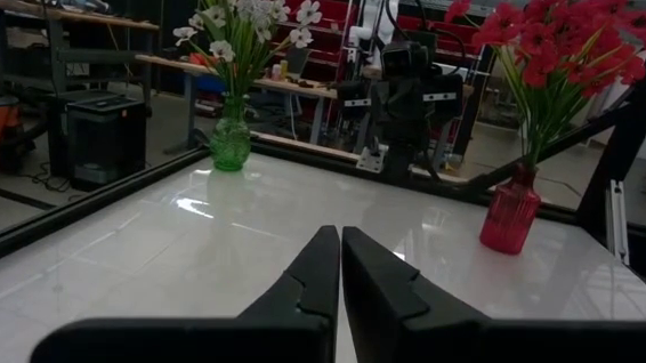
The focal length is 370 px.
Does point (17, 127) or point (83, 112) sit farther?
point (17, 127)

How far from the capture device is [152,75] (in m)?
4.460

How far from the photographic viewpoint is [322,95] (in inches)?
110.00

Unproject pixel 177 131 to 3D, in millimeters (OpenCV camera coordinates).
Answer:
(-1477, -502, 3684)

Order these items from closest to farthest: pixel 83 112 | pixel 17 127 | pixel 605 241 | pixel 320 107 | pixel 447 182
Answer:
pixel 605 241 → pixel 447 182 → pixel 83 112 → pixel 17 127 → pixel 320 107

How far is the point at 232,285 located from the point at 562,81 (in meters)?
0.420

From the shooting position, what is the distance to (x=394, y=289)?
6.8cm

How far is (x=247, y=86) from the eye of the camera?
624 mm

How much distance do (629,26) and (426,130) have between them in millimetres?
360

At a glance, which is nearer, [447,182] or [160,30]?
[447,182]

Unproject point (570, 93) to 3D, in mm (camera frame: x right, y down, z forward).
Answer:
(282, -101, 429)

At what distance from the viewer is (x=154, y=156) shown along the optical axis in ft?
9.753

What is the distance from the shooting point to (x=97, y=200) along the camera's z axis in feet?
1.500

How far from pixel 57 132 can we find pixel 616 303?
2.744 metres

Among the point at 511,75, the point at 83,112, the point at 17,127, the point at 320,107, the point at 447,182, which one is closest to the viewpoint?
the point at 511,75

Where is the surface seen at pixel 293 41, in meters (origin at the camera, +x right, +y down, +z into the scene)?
(-0.044, -0.206, 0.544)

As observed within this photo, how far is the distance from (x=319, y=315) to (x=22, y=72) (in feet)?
14.215

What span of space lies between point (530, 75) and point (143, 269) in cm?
45.2

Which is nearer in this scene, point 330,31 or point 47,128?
point 47,128

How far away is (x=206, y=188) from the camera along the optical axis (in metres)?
0.579

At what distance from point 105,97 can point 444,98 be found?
251.7 cm

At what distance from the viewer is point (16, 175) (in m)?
2.271

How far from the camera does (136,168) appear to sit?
2608 mm
